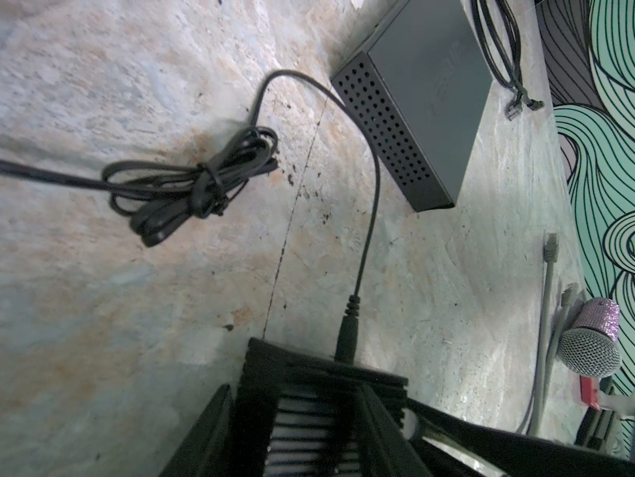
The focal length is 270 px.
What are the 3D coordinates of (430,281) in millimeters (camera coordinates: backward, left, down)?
(-194, -77, 28)

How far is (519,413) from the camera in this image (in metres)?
0.26

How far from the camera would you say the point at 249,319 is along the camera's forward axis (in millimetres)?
103

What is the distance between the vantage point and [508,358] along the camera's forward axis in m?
0.26

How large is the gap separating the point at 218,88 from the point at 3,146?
2.79 inches

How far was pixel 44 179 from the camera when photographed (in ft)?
0.23

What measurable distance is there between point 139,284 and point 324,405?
7.1cm

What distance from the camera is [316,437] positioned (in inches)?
3.38

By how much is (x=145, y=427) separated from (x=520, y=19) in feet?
2.21

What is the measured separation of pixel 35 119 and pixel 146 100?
3.2cm

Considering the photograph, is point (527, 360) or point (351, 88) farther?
point (527, 360)

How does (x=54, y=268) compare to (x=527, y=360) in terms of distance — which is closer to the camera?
(x=54, y=268)

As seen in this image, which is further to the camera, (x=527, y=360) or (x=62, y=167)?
(x=527, y=360)

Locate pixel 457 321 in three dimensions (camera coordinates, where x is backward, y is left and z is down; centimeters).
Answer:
(-21.1, -10.3, 5.9)

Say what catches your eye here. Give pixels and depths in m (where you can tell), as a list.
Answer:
- microphone (591,343): 0.332 m
- power lead (345,338)

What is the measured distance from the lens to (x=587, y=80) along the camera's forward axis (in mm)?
577

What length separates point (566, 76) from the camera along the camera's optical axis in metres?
0.60

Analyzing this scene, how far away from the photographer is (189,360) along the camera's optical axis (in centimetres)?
8.7
